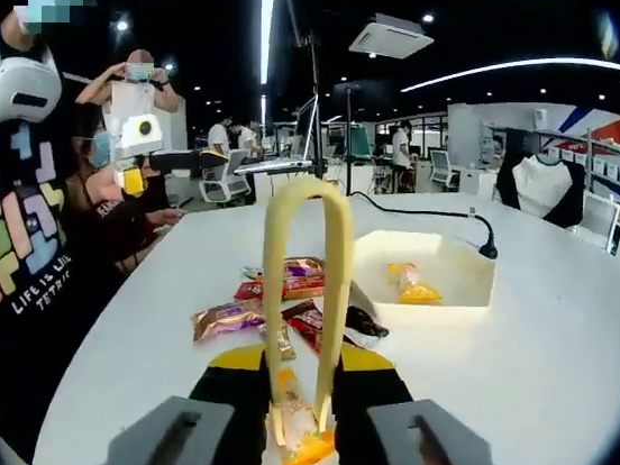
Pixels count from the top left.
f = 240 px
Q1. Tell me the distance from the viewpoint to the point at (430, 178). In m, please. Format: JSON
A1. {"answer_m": 3.542}

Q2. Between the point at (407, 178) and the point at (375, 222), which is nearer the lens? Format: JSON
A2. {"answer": "point at (375, 222)"}

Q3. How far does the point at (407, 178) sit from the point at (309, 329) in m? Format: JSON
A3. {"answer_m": 4.766}

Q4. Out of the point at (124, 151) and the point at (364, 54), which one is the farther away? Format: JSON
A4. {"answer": "point at (364, 54)"}

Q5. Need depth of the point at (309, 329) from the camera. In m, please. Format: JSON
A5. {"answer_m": 0.192}

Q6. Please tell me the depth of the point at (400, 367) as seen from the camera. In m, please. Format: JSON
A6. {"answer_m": 0.156}

